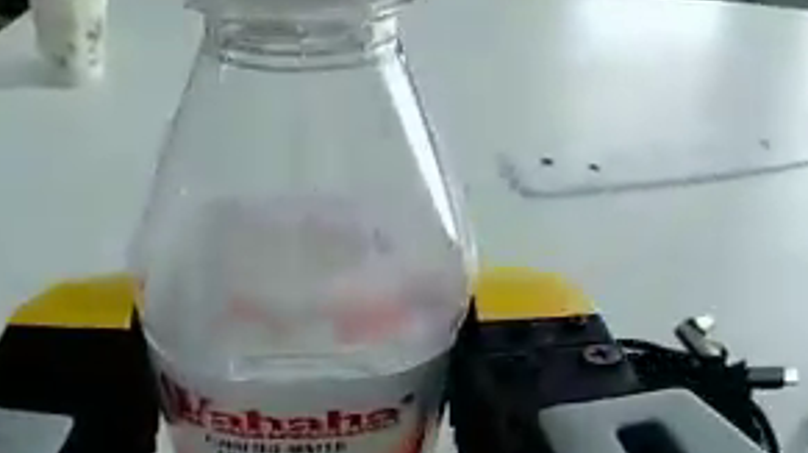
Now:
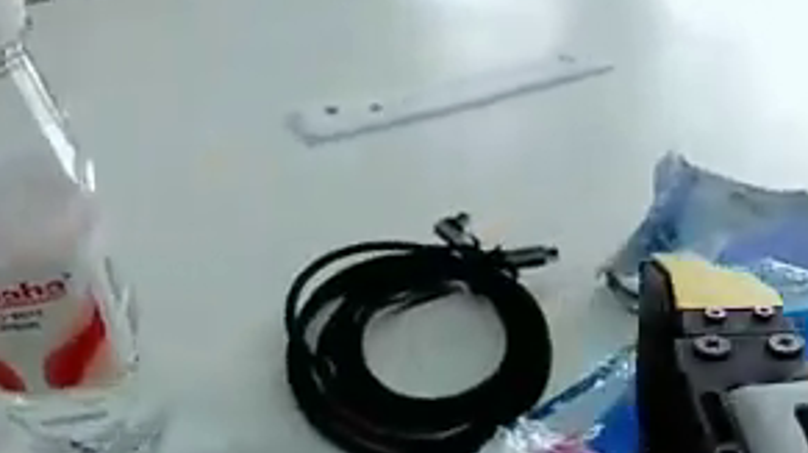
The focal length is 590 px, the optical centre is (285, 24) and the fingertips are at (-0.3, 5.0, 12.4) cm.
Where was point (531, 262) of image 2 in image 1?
[768, 383]
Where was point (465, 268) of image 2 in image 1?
[701, 381]
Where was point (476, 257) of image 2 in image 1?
[718, 370]
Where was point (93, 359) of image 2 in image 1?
out of view
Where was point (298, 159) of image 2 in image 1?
[515, 213]
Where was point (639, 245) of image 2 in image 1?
out of view
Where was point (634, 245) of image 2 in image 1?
out of view
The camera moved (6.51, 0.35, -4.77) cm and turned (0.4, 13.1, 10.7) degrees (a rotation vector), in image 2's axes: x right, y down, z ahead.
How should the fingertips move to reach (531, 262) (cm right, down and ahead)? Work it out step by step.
In image 1: (768, 383)
Lens distortion: too large to triangulate
Depth ≈ 22.9 cm
Right of the camera ≈ 10.9 cm
Down from the camera ≈ 10.5 cm
Offset = (right, down, depth) − fingertips = (10.9, 10.5, 22.9) − (-0.3, 5.0, 12.4) = (11.2, 5.5, 10.5) cm
Between the fingers? no
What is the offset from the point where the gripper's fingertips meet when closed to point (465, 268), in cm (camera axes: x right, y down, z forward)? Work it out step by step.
In image 1: (701, 381)
Lens distortion: too large to triangulate
Depth ≈ 24.1 cm
Right of the camera ≈ 8.1 cm
Down from the camera ≈ 11.0 cm
Offset = (right, down, depth) − fingertips = (8.1, 11.0, 24.1) − (-0.3, 5.0, 12.4) = (8.4, 6.0, 11.7) cm
Between the fingers? no
